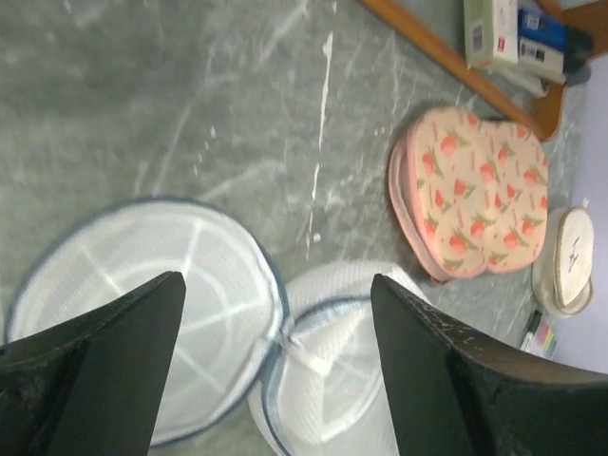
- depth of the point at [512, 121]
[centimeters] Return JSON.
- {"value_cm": 53.6}
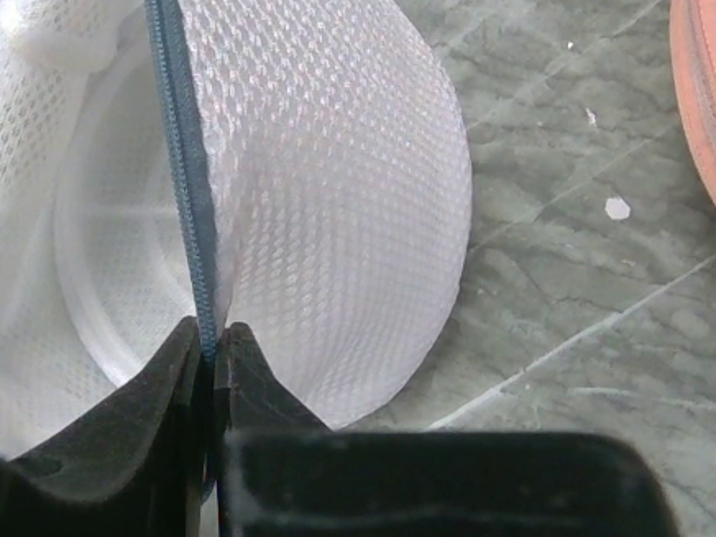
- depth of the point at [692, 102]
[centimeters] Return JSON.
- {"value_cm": 20.1}
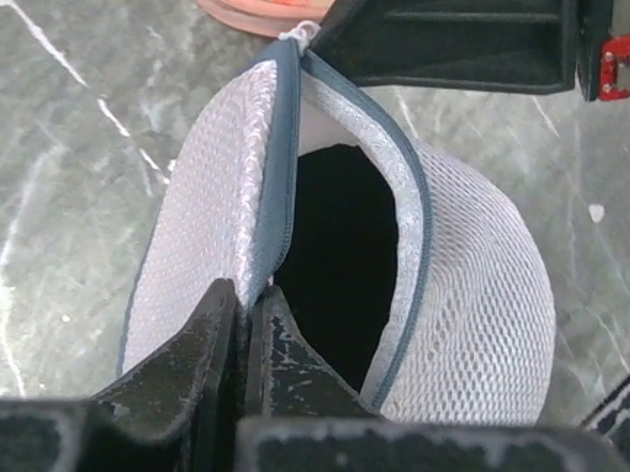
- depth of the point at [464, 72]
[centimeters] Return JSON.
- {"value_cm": 18.7}
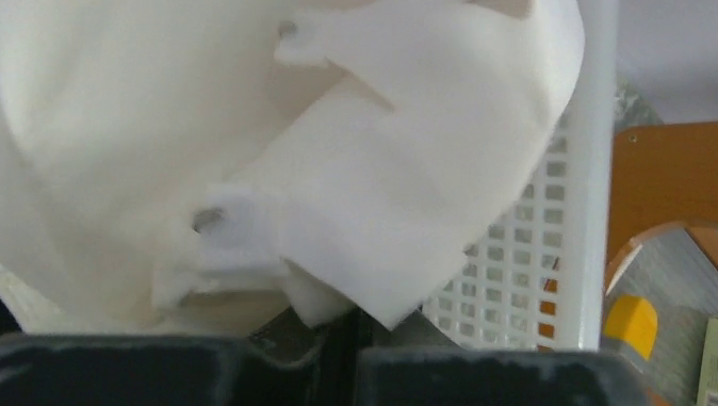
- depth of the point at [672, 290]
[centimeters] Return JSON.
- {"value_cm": 42.2}
